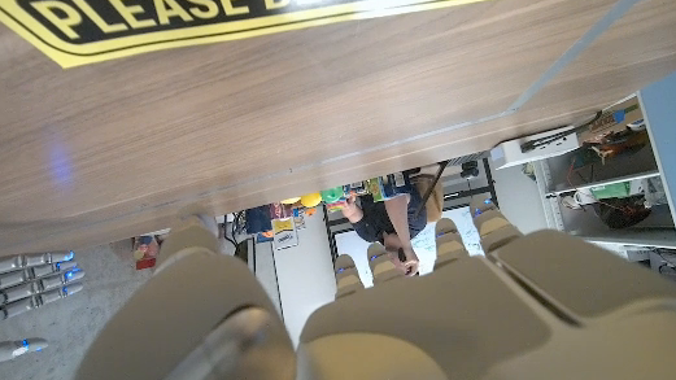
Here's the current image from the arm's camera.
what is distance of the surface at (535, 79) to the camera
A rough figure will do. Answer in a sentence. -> The z-distance from the camera to the surface at (535, 79) is 32 cm.
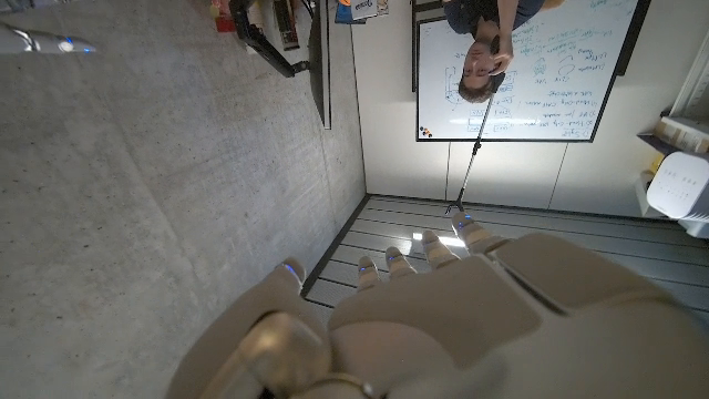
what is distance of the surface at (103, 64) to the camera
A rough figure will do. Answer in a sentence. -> The z-distance from the camera to the surface at (103, 64) is 74 cm.
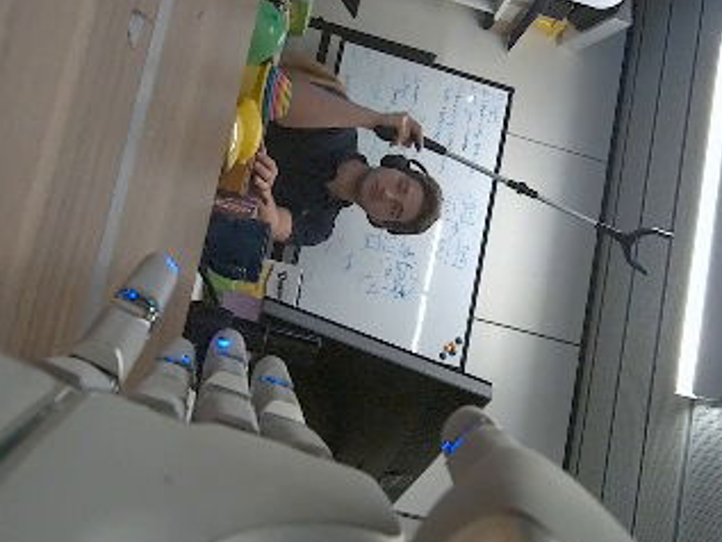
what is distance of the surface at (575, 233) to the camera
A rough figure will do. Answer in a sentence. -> The z-distance from the camera to the surface at (575, 233) is 252 cm.
